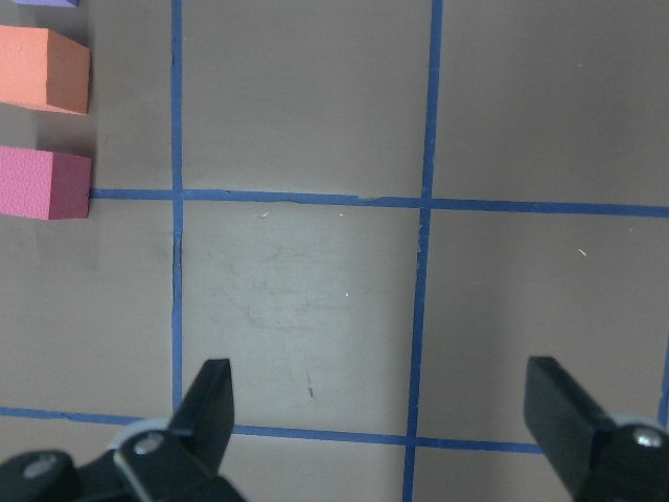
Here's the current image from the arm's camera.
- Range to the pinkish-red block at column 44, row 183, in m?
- 0.421 m
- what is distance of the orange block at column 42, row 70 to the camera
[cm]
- 41.0 cm
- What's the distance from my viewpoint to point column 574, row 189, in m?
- 0.449 m
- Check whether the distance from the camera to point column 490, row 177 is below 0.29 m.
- no
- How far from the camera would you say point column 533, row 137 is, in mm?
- 446 mm
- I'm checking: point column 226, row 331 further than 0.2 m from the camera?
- yes
